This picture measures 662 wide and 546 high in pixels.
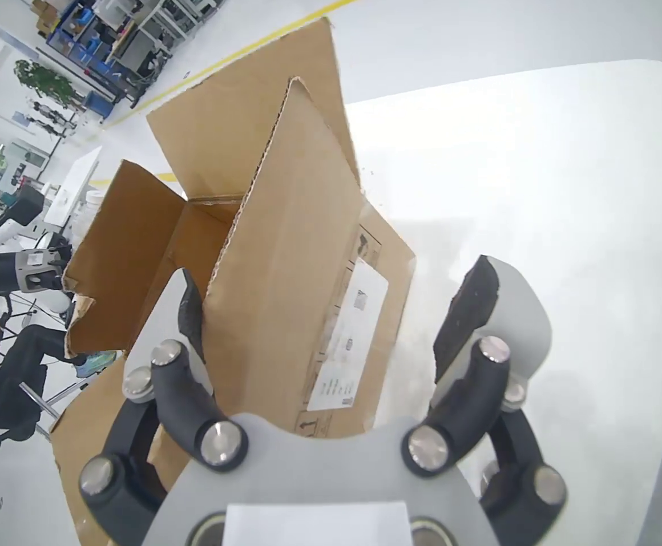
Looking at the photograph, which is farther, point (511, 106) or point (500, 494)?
point (511, 106)

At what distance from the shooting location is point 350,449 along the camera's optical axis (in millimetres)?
59

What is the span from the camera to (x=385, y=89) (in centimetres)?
134.3

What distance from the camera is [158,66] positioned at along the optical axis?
13.326 ft

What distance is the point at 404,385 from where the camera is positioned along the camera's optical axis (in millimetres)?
317

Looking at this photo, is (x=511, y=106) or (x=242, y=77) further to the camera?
(x=511, y=106)

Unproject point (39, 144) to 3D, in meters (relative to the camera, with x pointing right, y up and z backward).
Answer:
(-5.613, 2.445, -4.725)

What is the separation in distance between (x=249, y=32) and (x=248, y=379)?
3609mm

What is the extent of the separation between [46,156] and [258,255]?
25.038ft

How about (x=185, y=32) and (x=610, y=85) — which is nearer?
(x=610, y=85)

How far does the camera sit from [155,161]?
279.9cm

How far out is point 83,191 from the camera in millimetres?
1642

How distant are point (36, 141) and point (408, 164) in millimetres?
7500

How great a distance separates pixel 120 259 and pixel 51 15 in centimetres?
646.5

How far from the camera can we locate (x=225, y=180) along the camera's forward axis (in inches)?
13.37

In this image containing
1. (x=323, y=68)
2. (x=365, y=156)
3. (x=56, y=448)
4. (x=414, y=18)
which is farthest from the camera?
(x=414, y=18)

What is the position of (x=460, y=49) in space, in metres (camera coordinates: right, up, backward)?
(0.599, 1.032, -1.161)

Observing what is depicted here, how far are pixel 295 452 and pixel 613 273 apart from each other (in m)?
0.32

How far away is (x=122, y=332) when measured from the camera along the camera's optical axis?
37.0 centimetres

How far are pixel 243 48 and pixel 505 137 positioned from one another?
319.8cm

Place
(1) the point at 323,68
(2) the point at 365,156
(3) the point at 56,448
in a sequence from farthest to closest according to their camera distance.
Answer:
(2) the point at 365,156
(3) the point at 56,448
(1) the point at 323,68

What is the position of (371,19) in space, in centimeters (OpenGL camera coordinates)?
(24.9, 160.3, -158.4)

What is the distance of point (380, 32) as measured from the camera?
1501 millimetres
